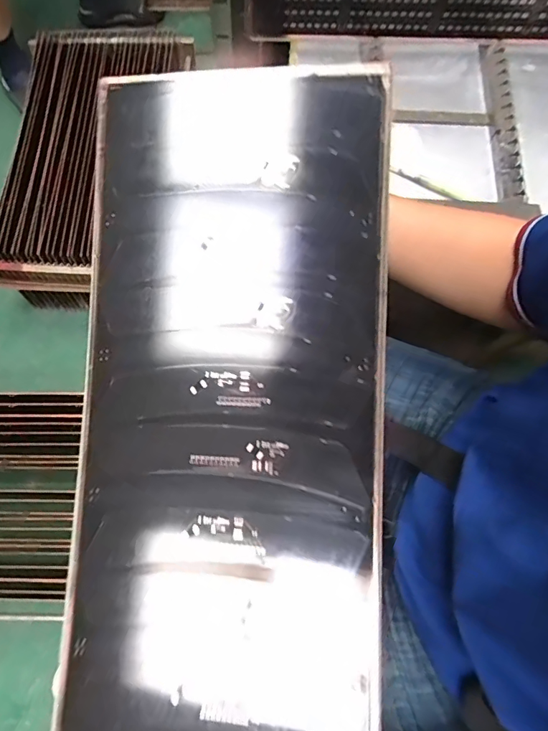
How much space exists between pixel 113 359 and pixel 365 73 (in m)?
0.326

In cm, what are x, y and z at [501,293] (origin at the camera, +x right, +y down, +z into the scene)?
(18.8, -6.0, 40.6)

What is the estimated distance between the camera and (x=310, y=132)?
386 mm

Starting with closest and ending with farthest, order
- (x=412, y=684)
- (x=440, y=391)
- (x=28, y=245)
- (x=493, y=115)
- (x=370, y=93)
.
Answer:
(x=370, y=93)
(x=412, y=684)
(x=440, y=391)
(x=493, y=115)
(x=28, y=245)

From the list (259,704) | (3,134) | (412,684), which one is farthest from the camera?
(3,134)

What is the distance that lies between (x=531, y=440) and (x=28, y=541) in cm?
69.5

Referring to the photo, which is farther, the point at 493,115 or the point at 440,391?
the point at 493,115

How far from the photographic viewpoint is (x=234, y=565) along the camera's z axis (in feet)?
1.171

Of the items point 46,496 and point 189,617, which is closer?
point 189,617

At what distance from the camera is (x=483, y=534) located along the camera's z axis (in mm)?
332

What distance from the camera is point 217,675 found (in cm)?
34.1

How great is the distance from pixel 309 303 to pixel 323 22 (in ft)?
1.635

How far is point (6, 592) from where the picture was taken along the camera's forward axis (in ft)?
2.059

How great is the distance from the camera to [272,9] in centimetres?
62.2

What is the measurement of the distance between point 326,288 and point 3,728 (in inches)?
40.34

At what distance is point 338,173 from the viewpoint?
39.1cm

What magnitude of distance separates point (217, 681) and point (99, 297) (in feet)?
1.098

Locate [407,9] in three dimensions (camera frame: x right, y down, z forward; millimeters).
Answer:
(172, -482, 641)

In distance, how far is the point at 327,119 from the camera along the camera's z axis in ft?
1.271

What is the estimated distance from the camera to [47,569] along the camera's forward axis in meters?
0.636

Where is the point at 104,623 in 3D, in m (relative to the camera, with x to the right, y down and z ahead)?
(-0.144, 0.217, 0.343)

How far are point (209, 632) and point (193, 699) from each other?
0.167 ft

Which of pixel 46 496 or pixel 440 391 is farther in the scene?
pixel 46 496
